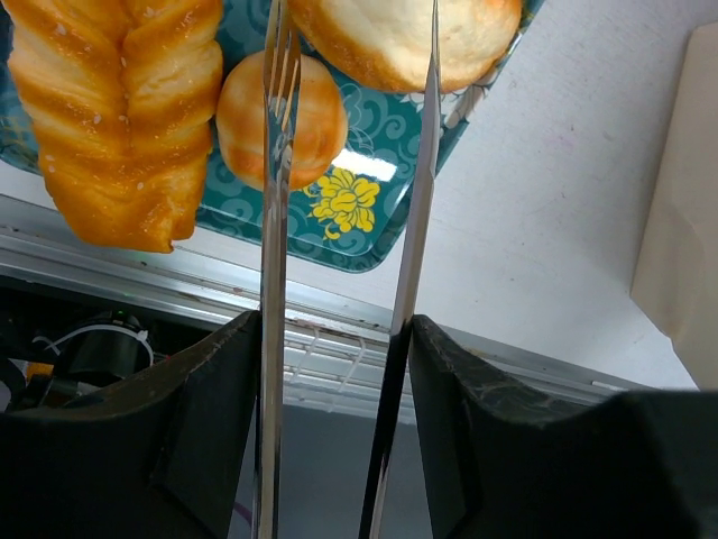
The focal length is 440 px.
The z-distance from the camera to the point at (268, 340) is 13.4 centimetres.
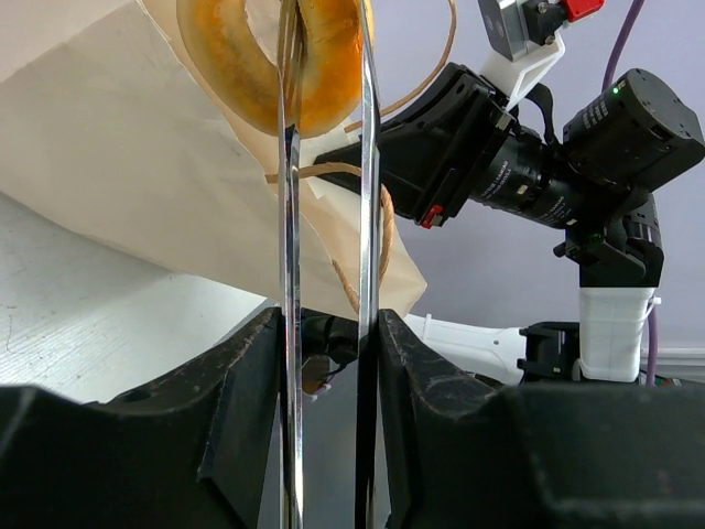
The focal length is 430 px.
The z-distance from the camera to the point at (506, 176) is 29.5 centimetres.
